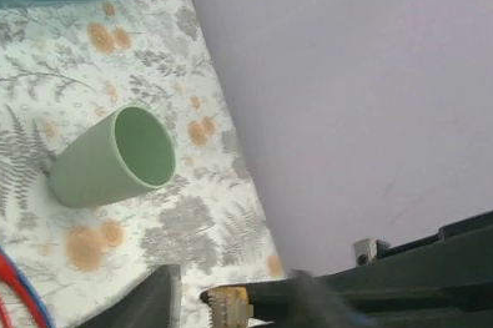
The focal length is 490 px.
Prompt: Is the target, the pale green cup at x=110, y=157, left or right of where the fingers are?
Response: Left.

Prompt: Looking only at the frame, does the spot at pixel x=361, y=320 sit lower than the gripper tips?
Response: Yes.

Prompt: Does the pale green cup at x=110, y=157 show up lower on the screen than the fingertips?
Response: No.

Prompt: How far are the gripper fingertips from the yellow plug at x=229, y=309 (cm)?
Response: 1.2 cm.

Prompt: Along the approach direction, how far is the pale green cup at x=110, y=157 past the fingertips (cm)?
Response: 21.1 cm.

